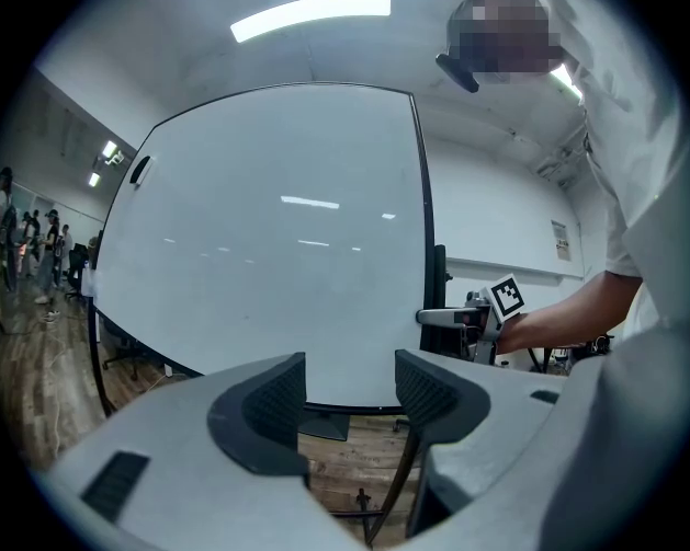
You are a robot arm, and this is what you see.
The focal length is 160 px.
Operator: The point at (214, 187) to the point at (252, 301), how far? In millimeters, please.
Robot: 302mm
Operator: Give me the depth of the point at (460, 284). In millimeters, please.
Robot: 1508mm
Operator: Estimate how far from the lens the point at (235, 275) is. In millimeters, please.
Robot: 295mm
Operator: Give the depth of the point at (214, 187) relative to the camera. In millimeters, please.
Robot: 317mm
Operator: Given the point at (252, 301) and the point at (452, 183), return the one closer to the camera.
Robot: The point at (252, 301)
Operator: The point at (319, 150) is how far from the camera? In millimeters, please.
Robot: 319mm
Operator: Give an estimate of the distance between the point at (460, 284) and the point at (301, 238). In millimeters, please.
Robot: 1762mm
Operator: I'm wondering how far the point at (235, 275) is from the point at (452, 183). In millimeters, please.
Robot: 2215mm
